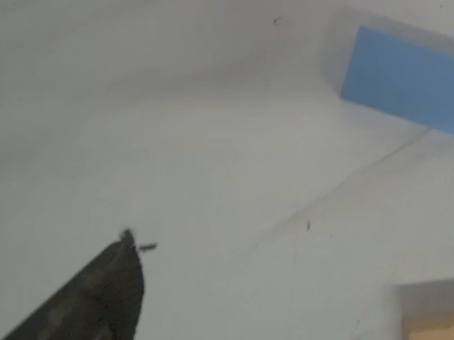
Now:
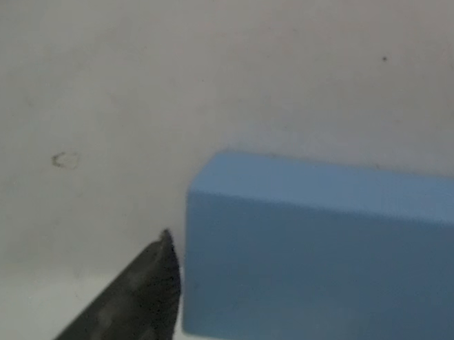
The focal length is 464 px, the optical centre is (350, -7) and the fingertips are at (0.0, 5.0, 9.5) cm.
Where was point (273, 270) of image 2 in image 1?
[391, 67]
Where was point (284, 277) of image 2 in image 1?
[396, 71]
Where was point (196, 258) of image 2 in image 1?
[354, 62]
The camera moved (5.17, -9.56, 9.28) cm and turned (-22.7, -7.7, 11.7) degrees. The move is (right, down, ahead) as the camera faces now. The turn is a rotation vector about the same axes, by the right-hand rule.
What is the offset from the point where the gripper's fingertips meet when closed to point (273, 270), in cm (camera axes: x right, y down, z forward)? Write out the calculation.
Match in image 1: (391, 67)
Lens distortion: small
Corrected for the turn = (391, 67) rotated by (22.7, 7.7, -11.7) degrees = (452, -136)
Parallax in y = -136 − 270 = -406 px
Pixels from centre = -136 − (-7) = -129 px
Depth = (focal length × move down − pixels from centre × move ahead) ÷ parallax = (464 × (-9.56) − (-129) × 9.28) ÷ (-406) = (-4435.84 − (-1197.12)) ÷ (-406) = -3238.72 ÷ (-406) = 8.0 cm
Right of the camera ≈ -1.3 cm
Down from the camera ≈ 4.5 cm
From the fingertips = (right, down, depth) − fingertips = (-1.3, 4.5, 8.0) − (0.0, 5.0, 9.5) = (-1.3, -0.5, -1.5) cm
If I closed now, would that point be between the fingertips? maybe
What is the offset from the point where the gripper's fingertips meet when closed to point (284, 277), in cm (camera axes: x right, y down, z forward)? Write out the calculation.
Match in image 1: (396, 71)
Lens distortion: small
Corrected for the turn = (396, 71) rotated by (22.7, 7.7, -11.7) degrees = (458, -133)
Parallax in y = -133 − 277 = -410 px
Pixels from centre = -133 − (-7) = -126 px
Depth = (focal length × move down − pixels from centre × move ahead) ÷ parallax = (464 × (-9.56) − (-126) × 9.28) ÷ (-410) = (-4435.84 − (-1169.28)) ÷ (-410) = -3266.56 ÷ (-410) = 8.0 cm
Right of the camera ≈ -1.1 cm
Down from the camera ≈ 4.6 cm
From the fingertips = (right, down, depth) − fingertips = (-1.1, 4.6, 8.0) − (0.0, 5.0, 9.5) = (-1.1, -0.4, -1.5) cm
If I closed now, would that point be between the fingertips? maybe
